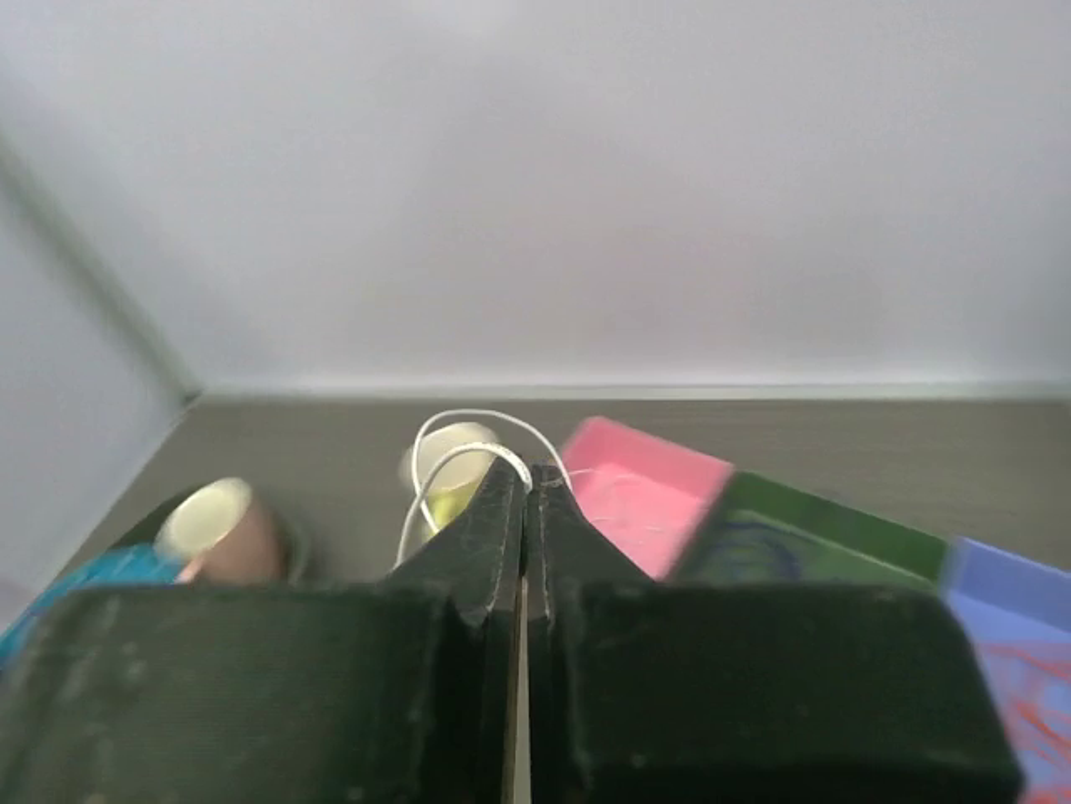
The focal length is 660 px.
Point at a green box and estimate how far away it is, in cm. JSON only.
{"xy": [767, 531], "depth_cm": 59.8}
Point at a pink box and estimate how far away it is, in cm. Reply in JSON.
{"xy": [645, 489], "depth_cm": 66.2}
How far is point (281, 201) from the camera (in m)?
0.73
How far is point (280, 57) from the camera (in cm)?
61.1
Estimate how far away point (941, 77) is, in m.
0.49
